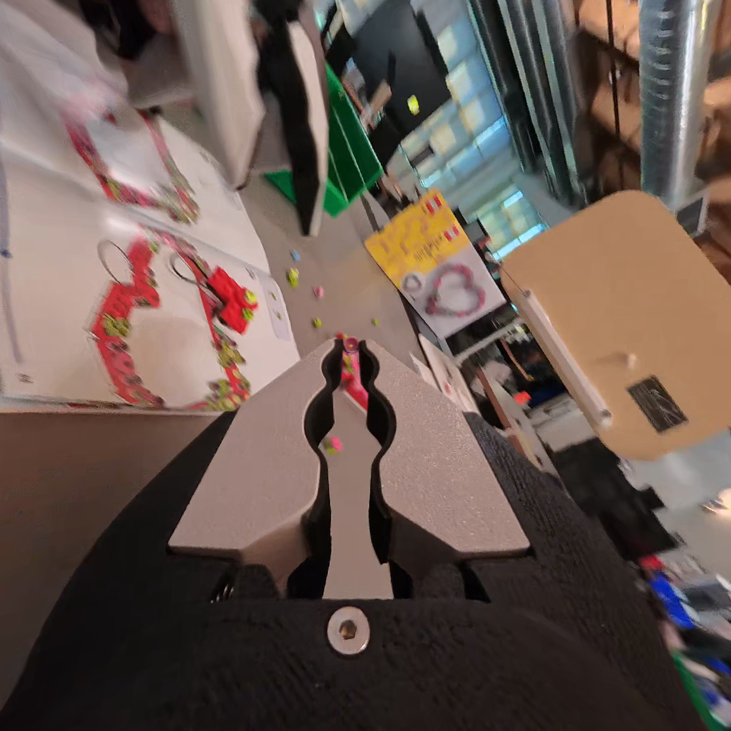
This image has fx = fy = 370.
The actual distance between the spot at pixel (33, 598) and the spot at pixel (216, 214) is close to ten inches.
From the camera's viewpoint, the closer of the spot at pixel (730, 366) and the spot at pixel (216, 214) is the spot at pixel (216, 214).
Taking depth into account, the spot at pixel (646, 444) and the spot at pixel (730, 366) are six inches apart.
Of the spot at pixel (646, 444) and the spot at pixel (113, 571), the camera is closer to the spot at pixel (113, 571).
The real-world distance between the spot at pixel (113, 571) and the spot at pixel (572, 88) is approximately two hundred sixty-one inches.
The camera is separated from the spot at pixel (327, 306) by fourteen inches.
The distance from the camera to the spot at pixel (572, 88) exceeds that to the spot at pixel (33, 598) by one hundred ninety-one inches.
